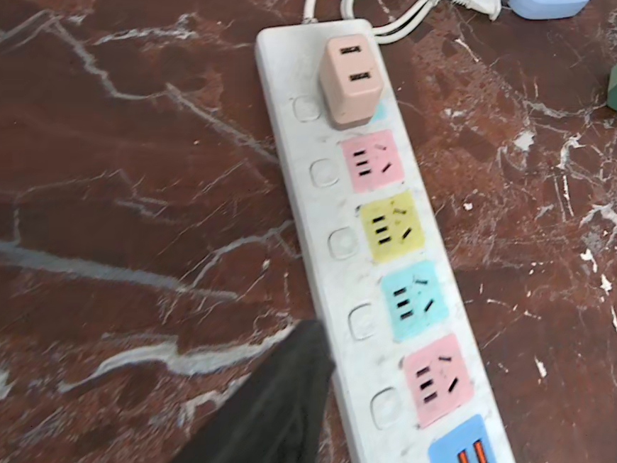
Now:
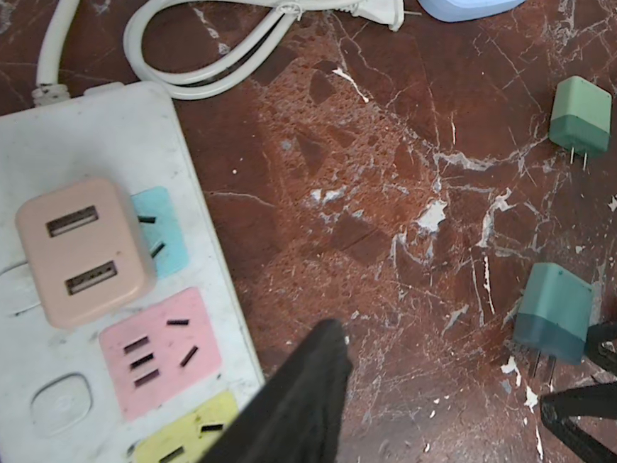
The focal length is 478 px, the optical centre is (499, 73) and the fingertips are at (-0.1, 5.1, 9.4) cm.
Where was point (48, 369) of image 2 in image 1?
[317, 153]
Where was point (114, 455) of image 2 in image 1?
[350, 208]
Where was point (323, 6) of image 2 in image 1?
out of view
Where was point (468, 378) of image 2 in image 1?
[556, 255]
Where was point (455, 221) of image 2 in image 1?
[540, 147]
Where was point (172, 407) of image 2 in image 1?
[378, 192]
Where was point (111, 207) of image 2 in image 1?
[366, 49]
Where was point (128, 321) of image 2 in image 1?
[356, 139]
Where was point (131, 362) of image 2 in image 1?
[357, 162]
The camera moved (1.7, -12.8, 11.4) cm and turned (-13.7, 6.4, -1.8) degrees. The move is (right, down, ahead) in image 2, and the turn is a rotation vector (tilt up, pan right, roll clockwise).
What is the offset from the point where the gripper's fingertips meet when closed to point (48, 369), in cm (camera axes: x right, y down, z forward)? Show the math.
In image 1: (317, 153)
Lens distortion: small
Without the rotation = (317, 153) rotated by (13.7, -6.4, 1.8) degrees = (254, 32)
Parallax in y = 32 − 369 = -337 px
Pixels from centre = 32 − 73 = -41 px
Depth = (focal length × move down − pixels from centre × move ahead) / parallax = (478 × (-12.8) − (-41) × 11.4) / (-337) = (-6118.4 − (-467.4)) / (-337) = -5651 / (-337) = 16.8 cm
Right of the camera ≈ -15.9 cm
Down from the camera ≈ 9.7 cm
From the fingertips = (right, down, depth) − fingertips = (-15.9, 9.7, 16.8) − (-0.1, 5.1, 9.4) = (-15.8, 4.6, 7.4) cm
Between the fingers? no
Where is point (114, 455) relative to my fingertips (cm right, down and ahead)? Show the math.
In image 1: (350, 208)
Lens distortion: small
Without the rotation = (350, 208) rotated by (13.7, -6.4, 1.8) degrees = (293, 88)
Parallax in y = 88 − 455 = -367 px
Pixels from centre = 88 − 73 = 15 px
Depth = (focal length × move down − pixels from centre × move ahead) / parallax = (478 × (-12.8) − 15 × 11.4) / (-367) = (-6118.4 − 171) / (-367) = -6289.4 / (-367) = 17.1 cm
Right of the camera ≈ -13.8 cm
Down from the camera ≈ 12.8 cm
From the fingertips = (right, down, depth) − fingertips = (-13.8, 12.8, 17.1) − (-0.1, 5.1, 9.4) = (-13.7, 7.7, 7.7) cm
Between the fingers? no
